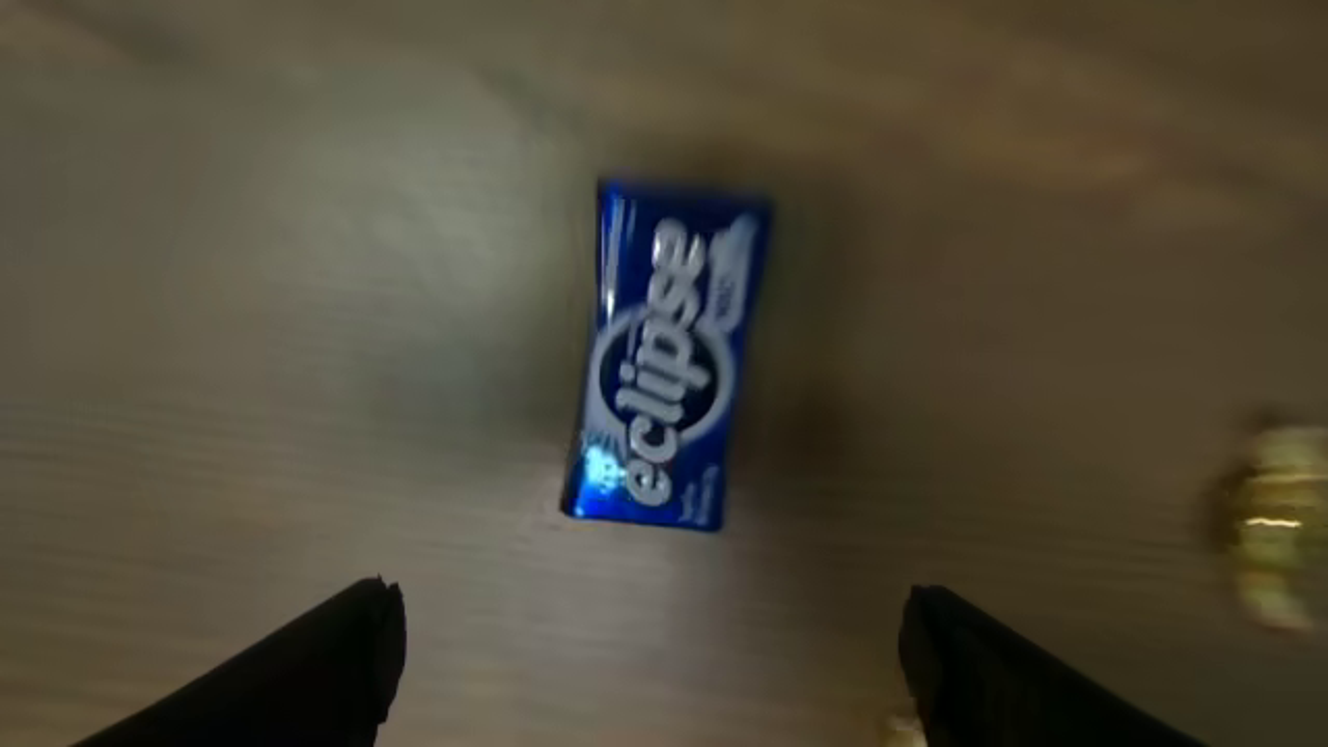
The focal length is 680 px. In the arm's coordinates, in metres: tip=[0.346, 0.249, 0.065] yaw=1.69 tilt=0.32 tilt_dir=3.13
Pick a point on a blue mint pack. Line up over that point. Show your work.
Blue mint pack: at (669, 355)
Where the gripper would land: (654, 474)
Error right in the picture ≈ 0.003 m
Error up in the picture ≈ 0.027 m
Picture right, in the arm's axes = (cos(yaw), sin(yaw)) = (cos(1.69), sin(1.69)) = (-0.119, 0.993)
Picture up, in the arm's axes = (-sin(yaw), cos(yaw)) = (-0.993, -0.119)
Move = error right × picture right + error up × picture up = 0.003 × (-0.119, 0.993) + 0.027 × (-0.993, -0.119) = (-0.027, 0.000) m
New position = tip + move = (0.346, 0.249) + (-0.027, 0.000) = (0.319, 0.249) m
Length of the move = √((-0.027)² + 0.000²) = 0.027 m
Lined up before moving (within 0.02 m)? 0.027 ≥ 0.02, so no
